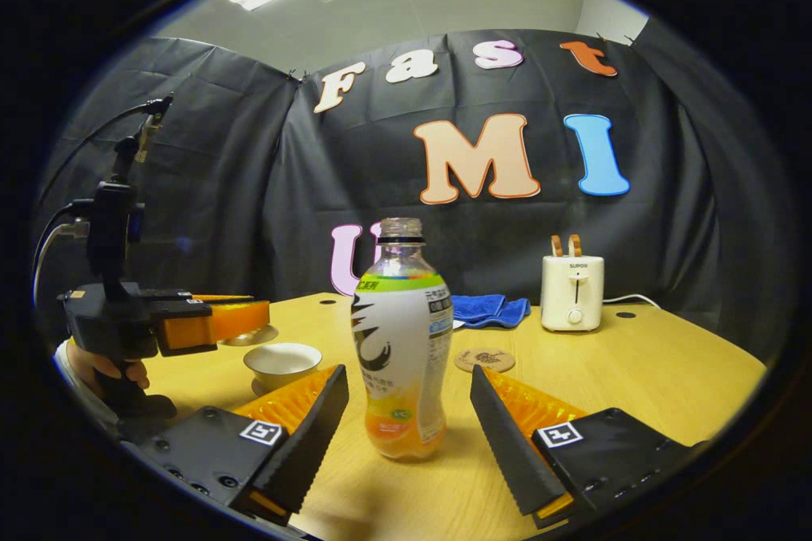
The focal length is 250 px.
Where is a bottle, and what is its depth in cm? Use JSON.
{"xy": [401, 309], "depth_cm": 12.2}
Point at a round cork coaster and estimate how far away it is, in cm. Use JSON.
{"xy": [494, 359], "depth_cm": 33.7}
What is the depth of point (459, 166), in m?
0.690
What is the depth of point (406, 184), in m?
0.774
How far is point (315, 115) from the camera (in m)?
0.865
